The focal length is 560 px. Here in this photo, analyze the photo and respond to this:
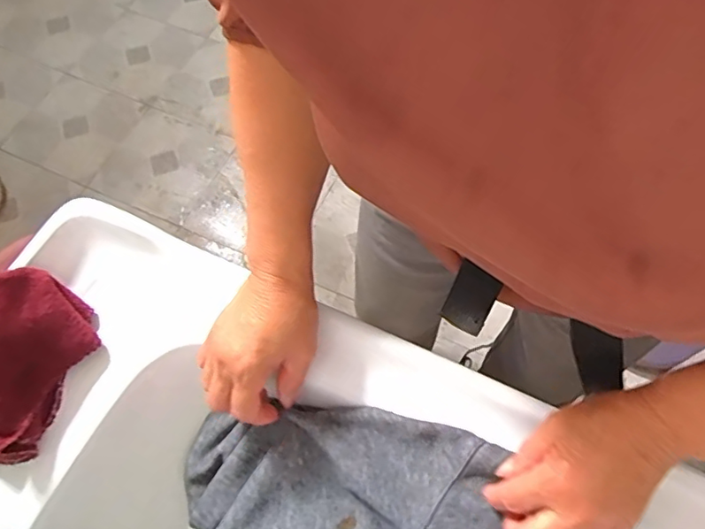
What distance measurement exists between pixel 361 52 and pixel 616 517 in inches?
13.14

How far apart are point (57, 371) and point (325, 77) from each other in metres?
0.397

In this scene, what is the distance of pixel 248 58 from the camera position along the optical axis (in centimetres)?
37.7

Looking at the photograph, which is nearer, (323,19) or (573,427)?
(323,19)

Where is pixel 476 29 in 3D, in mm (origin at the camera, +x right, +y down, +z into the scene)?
(44, -84, 198)

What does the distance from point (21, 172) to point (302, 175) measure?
1403 millimetres

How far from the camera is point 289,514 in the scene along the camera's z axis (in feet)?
1.552

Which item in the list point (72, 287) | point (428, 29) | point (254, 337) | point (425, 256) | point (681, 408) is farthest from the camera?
point (425, 256)

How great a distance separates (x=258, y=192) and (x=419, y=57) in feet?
0.759

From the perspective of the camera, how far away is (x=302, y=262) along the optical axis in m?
0.451

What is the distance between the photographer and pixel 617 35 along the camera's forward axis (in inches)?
6.59

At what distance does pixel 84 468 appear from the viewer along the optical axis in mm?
485

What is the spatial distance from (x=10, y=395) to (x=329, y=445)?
258 mm

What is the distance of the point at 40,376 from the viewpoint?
1.558 ft

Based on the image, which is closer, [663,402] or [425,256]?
[663,402]

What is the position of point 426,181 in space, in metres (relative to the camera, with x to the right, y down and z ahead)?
(0.031, -0.035, 0.233)

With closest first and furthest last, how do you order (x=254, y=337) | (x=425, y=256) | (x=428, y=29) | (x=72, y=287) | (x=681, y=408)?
(x=428, y=29)
(x=681, y=408)
(x=254, y=337)
(x=72, y=287)
(x=425, y=256)

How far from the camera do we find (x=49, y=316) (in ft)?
1.588

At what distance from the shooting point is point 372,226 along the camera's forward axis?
638mm

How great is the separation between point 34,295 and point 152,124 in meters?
1.264

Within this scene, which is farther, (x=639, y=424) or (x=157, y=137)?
(x=157, y=137)

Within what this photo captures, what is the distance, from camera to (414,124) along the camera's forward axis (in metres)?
0.224

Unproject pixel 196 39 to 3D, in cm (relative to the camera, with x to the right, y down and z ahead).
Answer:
(-48.0, -69.6, 175.0)
